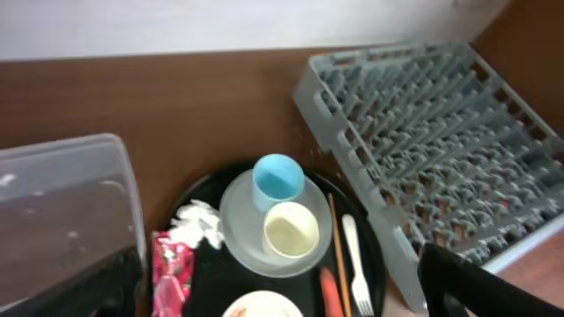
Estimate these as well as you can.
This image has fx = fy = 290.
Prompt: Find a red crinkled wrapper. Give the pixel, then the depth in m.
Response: (172, 269), 0.390 meters

